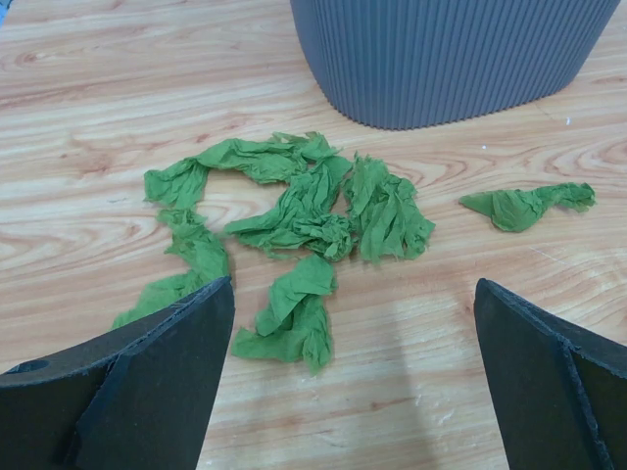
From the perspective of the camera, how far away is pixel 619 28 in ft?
1.030

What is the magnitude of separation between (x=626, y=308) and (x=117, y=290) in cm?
26.8

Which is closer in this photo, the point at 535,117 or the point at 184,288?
the point at 184,288

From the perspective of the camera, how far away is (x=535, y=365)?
0.093 m

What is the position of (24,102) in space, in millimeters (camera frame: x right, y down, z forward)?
(-212, -98, 334)

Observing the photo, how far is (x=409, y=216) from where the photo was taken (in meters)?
0.232

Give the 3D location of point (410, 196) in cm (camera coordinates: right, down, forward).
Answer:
(5.7, -2.2, 24.2)

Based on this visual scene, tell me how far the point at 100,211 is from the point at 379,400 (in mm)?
199

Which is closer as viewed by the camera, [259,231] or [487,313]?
[487,313]

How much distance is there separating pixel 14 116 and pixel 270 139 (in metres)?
0.194

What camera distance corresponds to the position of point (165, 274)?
24.1cm

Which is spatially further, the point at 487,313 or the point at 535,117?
the point at 535,117

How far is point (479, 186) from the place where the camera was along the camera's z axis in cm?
24.9

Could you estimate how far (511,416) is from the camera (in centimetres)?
10.7

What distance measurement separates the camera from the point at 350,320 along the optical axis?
0.702ft

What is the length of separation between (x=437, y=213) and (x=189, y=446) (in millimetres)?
179

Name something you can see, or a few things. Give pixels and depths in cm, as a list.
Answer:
- paper scraps [306, 210]: 24.0 cm

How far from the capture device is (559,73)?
0.860 ft
